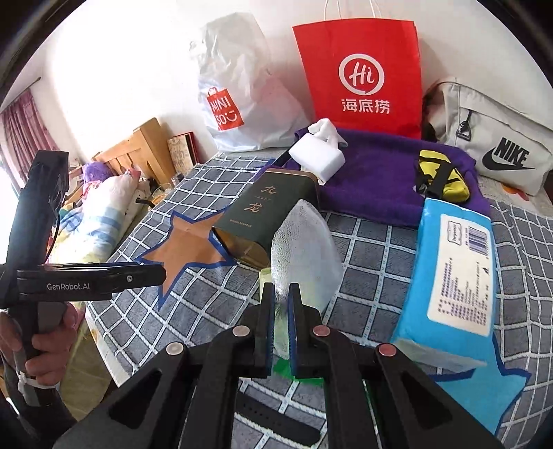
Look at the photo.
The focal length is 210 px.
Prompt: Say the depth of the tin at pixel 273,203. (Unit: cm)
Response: 22.8 cm.

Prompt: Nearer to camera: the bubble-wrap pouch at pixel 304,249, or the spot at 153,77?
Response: The bubble-wrap pouch at pixel 304,249.

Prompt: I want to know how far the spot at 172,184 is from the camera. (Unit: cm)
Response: 82.0 cm.

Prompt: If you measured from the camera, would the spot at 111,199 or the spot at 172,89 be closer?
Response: The spot at 172,89.

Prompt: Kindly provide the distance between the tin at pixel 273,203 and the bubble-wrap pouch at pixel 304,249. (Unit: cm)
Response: 9.6 cm.

